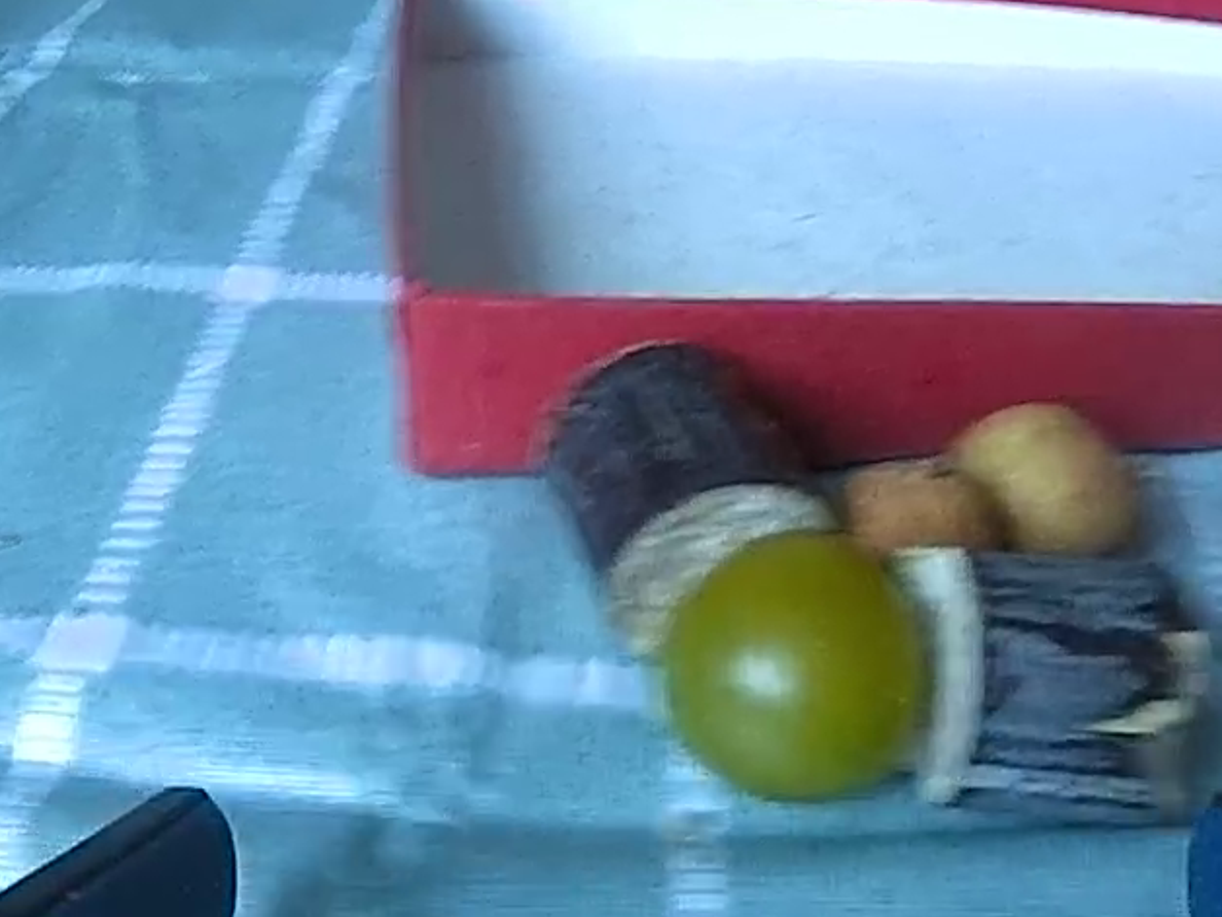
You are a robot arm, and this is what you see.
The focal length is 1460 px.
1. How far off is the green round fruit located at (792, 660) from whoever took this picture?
16.7 cm
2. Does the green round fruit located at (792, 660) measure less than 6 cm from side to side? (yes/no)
yes
